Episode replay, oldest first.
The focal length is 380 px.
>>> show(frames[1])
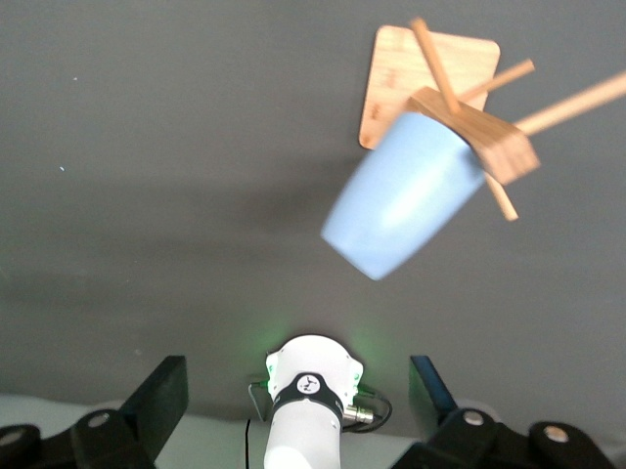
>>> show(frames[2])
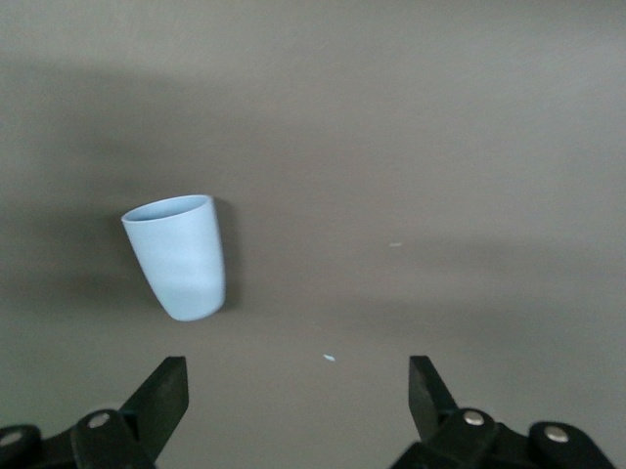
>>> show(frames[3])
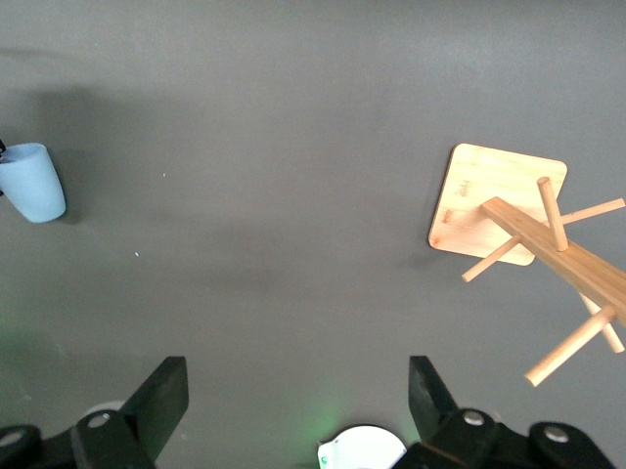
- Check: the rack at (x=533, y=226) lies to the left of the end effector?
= Nope
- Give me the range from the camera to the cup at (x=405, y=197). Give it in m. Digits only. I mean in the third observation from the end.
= 0.244
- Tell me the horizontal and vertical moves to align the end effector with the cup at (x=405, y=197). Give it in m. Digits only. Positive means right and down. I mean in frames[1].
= (0.069, -0.075)
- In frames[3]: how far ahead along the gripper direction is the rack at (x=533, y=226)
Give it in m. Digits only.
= 0.254
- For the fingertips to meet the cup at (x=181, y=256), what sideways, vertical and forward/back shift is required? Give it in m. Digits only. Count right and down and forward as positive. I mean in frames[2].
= (-0.109, -0.020, 0.182)
